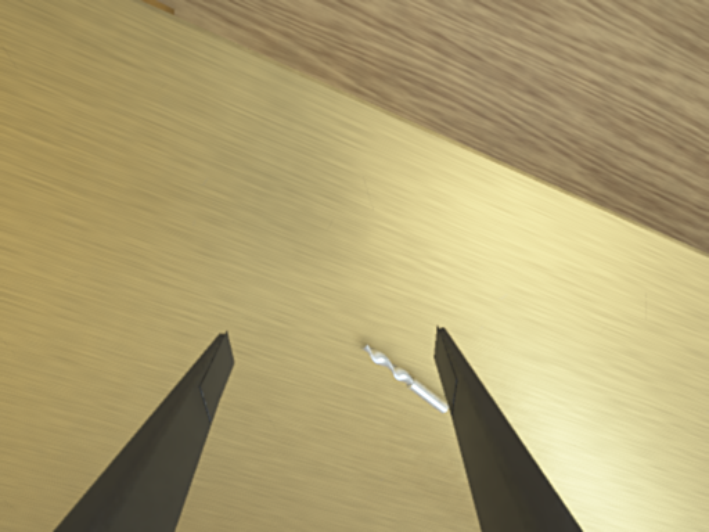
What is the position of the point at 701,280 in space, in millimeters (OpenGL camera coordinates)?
(225, -9, -234)

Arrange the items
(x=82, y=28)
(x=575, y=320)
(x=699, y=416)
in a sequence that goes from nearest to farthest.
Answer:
(x=82, y=28) → (x=575, y=320) → (x=699, y=416)

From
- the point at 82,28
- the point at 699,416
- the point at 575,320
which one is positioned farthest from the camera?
the point at 699,416

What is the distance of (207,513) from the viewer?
34.6 centimetres

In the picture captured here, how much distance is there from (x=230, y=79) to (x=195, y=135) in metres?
0.036

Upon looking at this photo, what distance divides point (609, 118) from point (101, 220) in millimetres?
968

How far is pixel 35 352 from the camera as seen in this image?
26.7 centimetres

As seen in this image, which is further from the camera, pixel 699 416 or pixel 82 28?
pixel 699 416

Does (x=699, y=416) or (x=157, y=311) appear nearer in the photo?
(x=157, y=311)

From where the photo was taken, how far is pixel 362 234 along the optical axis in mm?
224

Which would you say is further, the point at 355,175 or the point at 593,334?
the point at 593,334

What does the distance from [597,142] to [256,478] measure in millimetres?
936

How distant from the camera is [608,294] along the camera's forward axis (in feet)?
0.785

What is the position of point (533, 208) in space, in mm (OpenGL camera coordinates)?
(107, 34, -216)

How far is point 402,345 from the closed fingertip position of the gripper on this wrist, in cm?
12.0

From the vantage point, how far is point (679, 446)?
11.76 inches

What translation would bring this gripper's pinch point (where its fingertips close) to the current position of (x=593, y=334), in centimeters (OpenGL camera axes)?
(17.7, -1.5, -10.2)

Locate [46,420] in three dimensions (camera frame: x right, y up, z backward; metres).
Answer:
(-0.254, -0.127, -0.297)

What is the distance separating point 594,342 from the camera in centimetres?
25.6

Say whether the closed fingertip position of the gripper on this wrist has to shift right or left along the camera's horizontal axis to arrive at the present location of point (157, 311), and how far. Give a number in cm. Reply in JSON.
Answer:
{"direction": "left", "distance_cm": 12.8}

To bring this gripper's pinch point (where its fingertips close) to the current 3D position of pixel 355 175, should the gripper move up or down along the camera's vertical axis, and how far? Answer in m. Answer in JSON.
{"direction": "up", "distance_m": 0.085}

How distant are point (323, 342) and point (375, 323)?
0.041 m

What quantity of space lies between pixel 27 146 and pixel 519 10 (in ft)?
2.783

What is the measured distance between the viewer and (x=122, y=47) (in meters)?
0.184

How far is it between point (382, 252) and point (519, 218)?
0.085 metres

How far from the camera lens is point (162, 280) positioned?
24.0cm

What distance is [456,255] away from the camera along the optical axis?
9.03 inches
